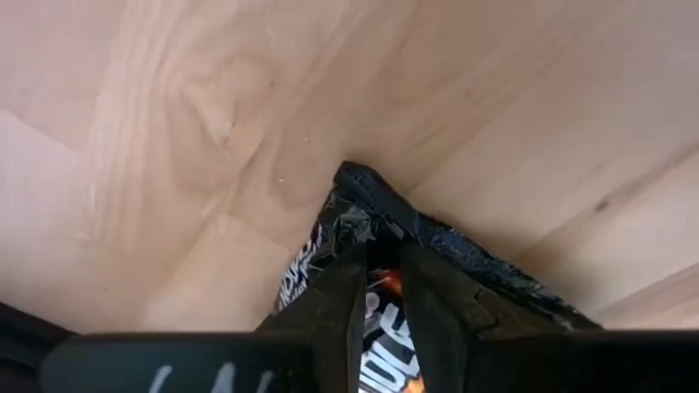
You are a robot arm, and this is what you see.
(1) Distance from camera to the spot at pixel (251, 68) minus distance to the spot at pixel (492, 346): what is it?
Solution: The spot at pixel (251, 68) is farther by 44 mm.
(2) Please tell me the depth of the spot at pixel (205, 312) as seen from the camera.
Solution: I'd say 163 mm.
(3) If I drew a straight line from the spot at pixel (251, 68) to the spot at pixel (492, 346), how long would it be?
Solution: I'd say 87 mm.
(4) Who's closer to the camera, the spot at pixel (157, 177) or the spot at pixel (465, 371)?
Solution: The spot at pixel (465, 371).
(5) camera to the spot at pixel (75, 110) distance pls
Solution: Around 109 mm.
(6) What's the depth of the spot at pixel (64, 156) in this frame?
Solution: Close to 119 mm.
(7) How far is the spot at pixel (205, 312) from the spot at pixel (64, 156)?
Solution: Estimated: 86 mm.
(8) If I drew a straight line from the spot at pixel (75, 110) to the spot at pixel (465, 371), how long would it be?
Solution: ~129 mm
